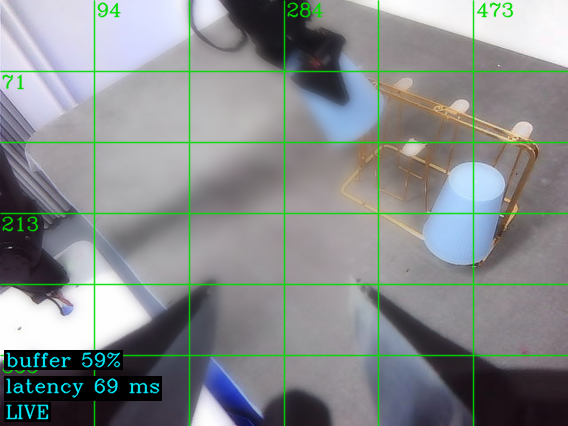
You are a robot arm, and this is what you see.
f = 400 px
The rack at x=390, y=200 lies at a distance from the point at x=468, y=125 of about 190 millimetres.
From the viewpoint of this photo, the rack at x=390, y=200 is 612 millimetres away.
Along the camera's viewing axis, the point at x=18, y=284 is 523 millimetres out.
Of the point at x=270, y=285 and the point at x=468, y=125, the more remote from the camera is the point at x=270, y=285.
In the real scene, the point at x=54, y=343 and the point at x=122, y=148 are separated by 374 millimetres, point to point.
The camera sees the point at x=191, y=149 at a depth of 741 millimetres.
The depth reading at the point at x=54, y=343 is 541 millimetres.
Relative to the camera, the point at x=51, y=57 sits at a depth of 1365 millimetres.
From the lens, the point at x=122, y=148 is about 766 millimetres away.
